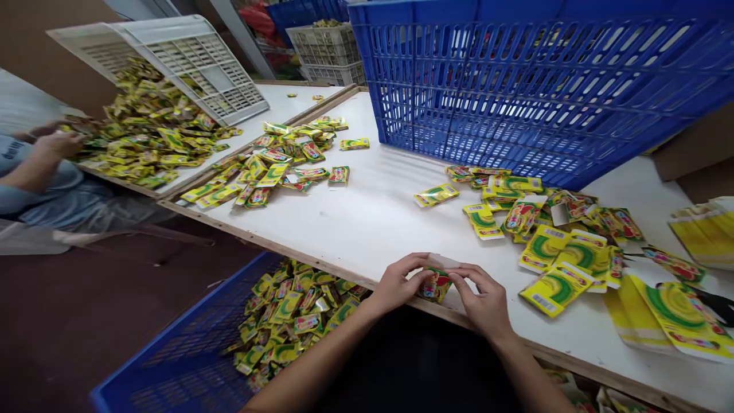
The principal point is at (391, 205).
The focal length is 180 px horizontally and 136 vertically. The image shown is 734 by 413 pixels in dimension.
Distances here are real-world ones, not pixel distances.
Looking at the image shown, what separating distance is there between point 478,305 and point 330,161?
25.79 inches

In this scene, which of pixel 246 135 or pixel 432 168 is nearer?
pixel 432 168

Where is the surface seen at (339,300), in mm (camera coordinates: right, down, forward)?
(-171, 415, 599)

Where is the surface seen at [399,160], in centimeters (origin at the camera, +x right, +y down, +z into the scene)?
(2.6, -20.0, 62.2)

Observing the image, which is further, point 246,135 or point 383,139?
point 246,135

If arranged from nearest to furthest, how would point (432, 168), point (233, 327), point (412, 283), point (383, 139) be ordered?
point (412, 283) → point (432, 168) → point (383, 139) → point (233, 327)

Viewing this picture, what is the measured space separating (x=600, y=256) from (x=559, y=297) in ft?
0.449

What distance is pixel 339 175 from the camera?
572 millimetres

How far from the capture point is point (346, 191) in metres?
0.561

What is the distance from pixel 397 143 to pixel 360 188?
0.269m

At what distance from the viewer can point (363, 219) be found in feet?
1.635

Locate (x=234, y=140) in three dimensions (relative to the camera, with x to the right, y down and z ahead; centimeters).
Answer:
(-71.0, -38.6, 82.4)

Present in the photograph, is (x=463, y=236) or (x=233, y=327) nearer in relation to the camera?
(x=463, y=236)

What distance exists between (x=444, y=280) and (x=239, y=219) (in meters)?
0.584

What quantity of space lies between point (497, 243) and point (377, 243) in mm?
278

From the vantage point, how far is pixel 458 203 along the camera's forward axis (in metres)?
0.499

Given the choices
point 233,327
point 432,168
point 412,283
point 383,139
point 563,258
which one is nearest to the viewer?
point 412,283

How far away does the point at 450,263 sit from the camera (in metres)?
0.321

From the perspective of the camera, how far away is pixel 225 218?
533 millimetres

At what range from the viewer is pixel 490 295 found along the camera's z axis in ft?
0.849

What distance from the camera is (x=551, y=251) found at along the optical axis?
369 millimetres

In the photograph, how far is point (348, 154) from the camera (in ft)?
2.196

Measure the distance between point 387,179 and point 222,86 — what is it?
90.6cm
